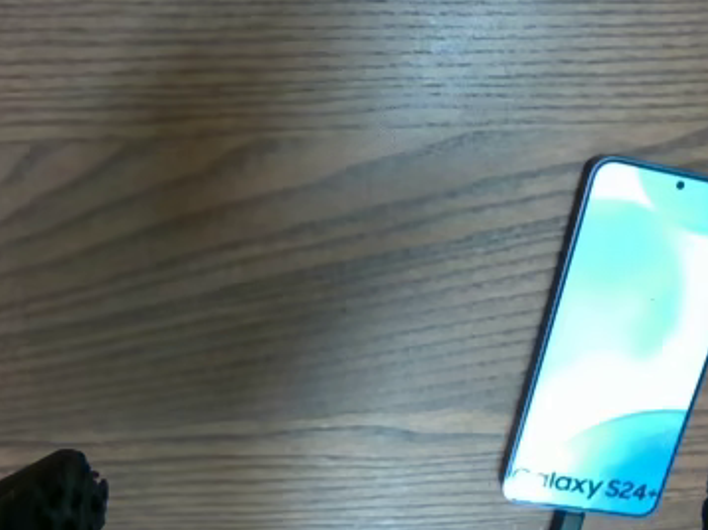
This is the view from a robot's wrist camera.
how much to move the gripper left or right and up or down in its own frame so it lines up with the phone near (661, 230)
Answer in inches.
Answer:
Right by 4.0in, down by 1.3in.
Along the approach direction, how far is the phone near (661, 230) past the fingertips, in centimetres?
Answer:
About 17.0cm.
